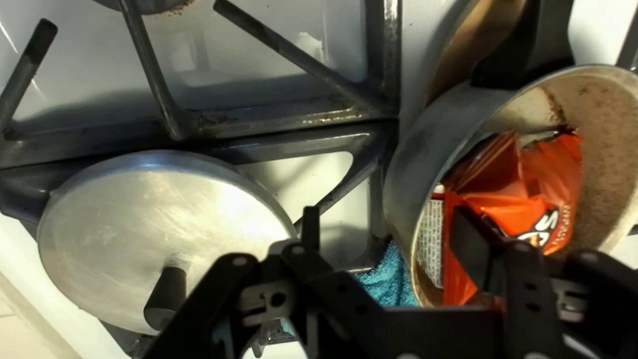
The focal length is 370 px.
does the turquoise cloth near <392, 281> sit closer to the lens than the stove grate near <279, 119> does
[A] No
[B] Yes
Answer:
[A] No
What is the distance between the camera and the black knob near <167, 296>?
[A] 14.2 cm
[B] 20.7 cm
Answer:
[B] 20.7 cm
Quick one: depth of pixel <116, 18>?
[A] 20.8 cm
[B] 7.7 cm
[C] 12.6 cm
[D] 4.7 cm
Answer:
[A] 20.8 cm
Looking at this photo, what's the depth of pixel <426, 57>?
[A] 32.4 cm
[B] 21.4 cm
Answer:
[B] 21.4 cm
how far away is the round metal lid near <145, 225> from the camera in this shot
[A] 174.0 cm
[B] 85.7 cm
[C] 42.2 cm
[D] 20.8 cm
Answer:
[D] 20.8 cm
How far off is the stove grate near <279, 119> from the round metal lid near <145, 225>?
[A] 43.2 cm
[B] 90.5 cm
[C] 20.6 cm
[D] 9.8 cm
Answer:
[D] 9.8 cm
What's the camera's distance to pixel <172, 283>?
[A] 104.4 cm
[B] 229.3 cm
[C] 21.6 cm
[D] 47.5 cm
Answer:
[C] 21.6 cm
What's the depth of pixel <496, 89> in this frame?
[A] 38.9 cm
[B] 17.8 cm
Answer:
[B] 17.8 cm
